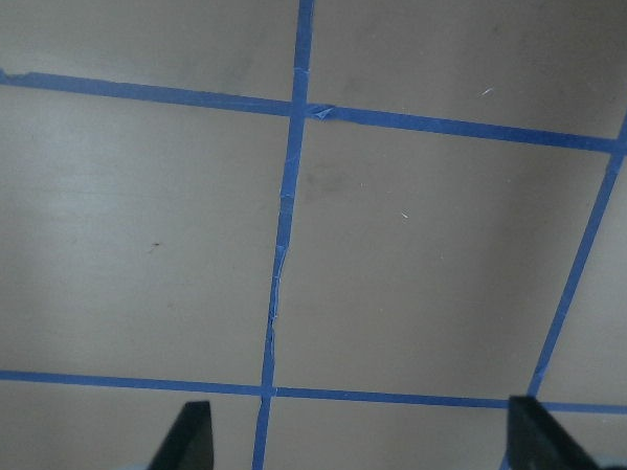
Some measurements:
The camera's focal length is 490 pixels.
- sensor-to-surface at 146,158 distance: 33.3 cm.
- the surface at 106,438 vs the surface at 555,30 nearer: The surface at 555,30.
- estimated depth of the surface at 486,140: 34.0 cm.
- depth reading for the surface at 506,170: 34.8 cm.
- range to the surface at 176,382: 40.5 cm.
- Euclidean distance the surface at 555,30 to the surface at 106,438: 47.2 cm.
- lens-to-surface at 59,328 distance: 38.0 cm.
